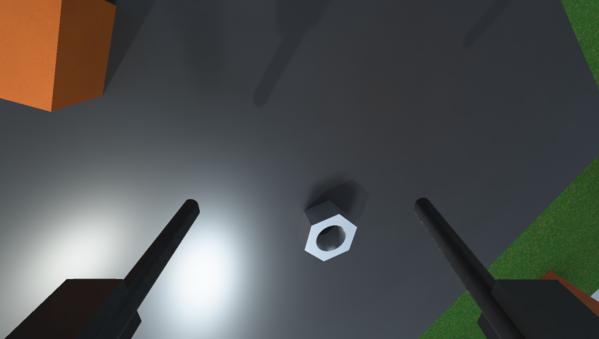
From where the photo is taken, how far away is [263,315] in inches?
9.28

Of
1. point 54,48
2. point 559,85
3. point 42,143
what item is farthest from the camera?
point 559,85

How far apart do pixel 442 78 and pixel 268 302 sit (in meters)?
0.24

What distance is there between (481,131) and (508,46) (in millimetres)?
65

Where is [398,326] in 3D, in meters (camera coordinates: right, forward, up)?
(0.122, 0.308, -0.194)

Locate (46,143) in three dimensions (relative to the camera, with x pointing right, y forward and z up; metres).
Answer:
(-0.138, 0.136, 0.014)

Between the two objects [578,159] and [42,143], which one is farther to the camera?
[578,159]

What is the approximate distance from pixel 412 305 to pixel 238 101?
30.4 cm

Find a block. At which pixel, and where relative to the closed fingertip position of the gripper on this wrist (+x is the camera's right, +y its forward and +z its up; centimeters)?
(54, 51), offset (-8.9, -3.4, 5.9)

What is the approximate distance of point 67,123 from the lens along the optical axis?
135 millimetres

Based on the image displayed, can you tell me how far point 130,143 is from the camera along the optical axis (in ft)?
0.48

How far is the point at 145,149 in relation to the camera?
0.15 meters

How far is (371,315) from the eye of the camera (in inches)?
11.14

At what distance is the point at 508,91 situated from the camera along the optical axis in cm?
20.6

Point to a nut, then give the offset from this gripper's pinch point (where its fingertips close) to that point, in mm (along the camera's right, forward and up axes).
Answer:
(330, 239), offset (23, 87, -41)

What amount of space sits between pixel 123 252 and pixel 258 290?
11.0cm

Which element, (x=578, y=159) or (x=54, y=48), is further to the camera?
(x=578, y=159)

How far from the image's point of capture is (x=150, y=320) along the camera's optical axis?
203 millimetres

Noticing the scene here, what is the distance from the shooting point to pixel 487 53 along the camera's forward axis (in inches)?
7.35
